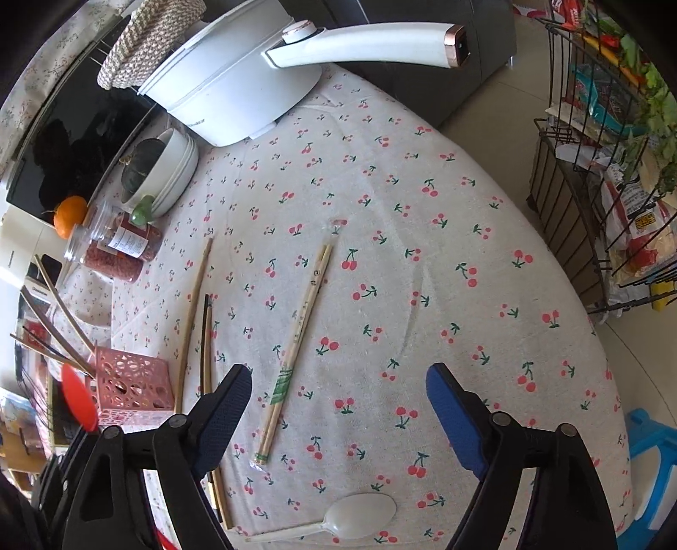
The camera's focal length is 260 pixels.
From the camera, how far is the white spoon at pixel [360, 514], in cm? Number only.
13.7
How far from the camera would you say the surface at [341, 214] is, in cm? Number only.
21.2
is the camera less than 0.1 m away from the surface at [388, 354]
No
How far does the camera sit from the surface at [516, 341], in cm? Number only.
13.2
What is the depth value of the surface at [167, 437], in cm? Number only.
6.0
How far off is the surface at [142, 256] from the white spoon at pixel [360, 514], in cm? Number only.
42.6
